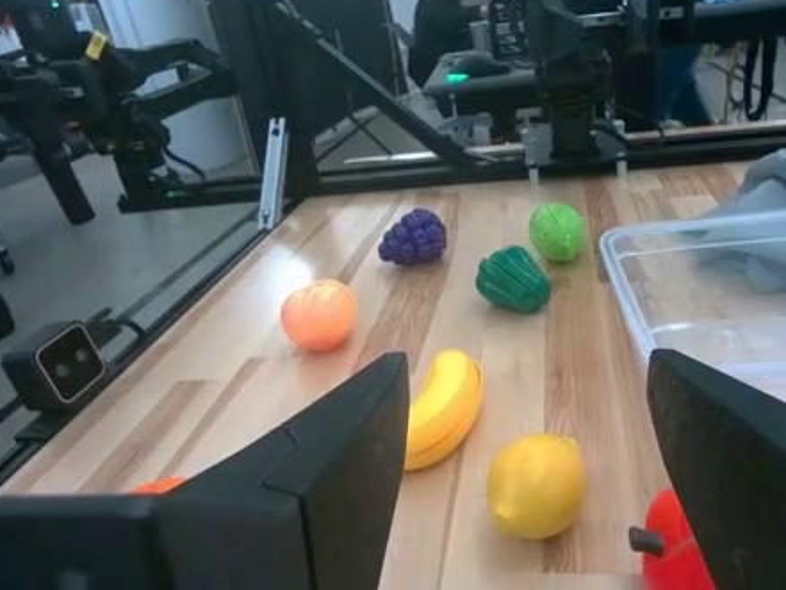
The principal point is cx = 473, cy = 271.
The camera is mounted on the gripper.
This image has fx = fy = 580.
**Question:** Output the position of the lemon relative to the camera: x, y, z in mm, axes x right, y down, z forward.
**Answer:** 27, 87, 250

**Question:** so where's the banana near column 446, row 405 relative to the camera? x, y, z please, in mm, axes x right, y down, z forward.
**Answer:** -16, 71, 312

